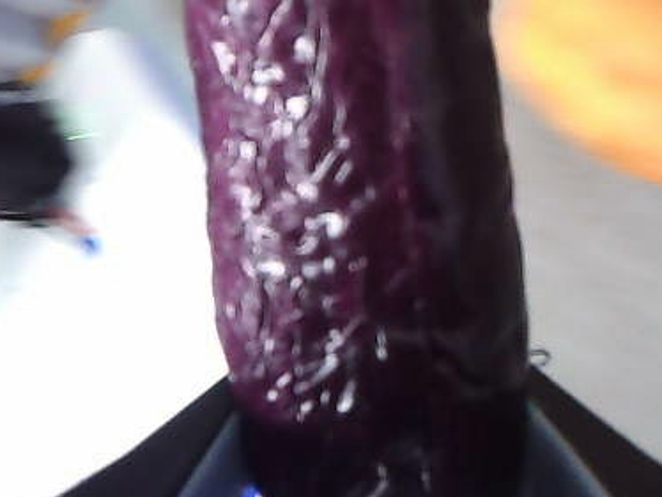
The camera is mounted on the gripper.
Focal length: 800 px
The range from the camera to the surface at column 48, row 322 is 48 cm.
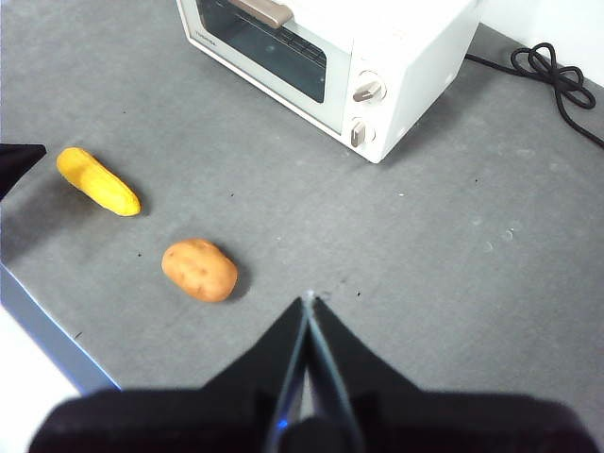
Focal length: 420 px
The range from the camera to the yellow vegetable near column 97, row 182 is 54 cm.
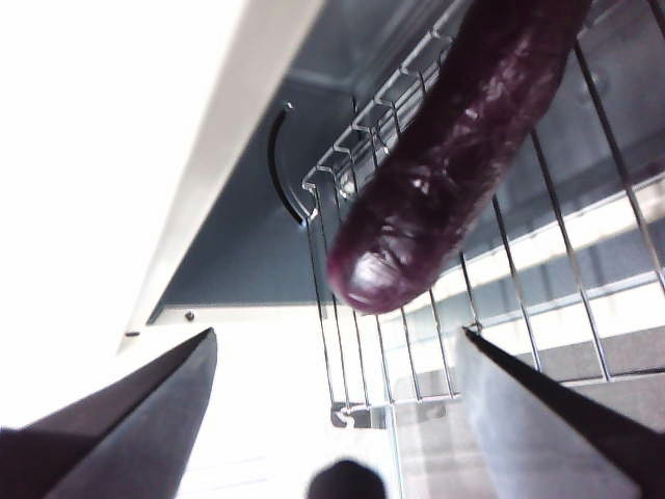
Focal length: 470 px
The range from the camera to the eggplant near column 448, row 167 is 14 cm.
